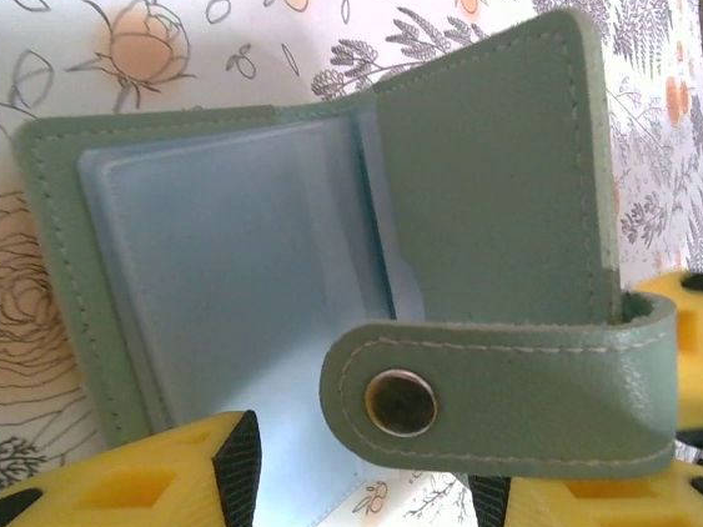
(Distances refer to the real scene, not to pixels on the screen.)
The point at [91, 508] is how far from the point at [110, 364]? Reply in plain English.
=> It's about 3.4 centimeters.
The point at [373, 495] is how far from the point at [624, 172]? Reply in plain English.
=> It's about 26.8 centimeters.
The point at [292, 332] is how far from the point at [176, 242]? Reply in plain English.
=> It's about 3.7 centimeters.
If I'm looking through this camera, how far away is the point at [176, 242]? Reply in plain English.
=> That's 9.7 centimeters.
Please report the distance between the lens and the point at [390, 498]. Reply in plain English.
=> Depth: 15.5 centimeters.
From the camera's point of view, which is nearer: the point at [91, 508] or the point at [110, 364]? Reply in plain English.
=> the point at [91, 508]
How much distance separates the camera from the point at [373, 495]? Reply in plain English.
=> 14.9 centimeters from the camera.
